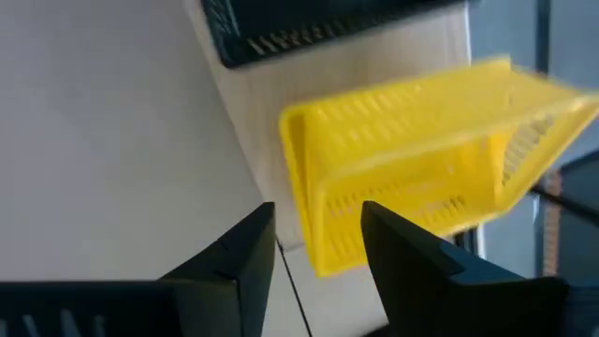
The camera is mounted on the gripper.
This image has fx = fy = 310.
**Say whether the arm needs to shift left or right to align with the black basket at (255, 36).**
Left.

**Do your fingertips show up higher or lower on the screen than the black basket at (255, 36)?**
Lower.

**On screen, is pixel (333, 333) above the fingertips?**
No.

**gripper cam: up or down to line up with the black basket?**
Up.

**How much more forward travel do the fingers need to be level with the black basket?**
73 millimetres.

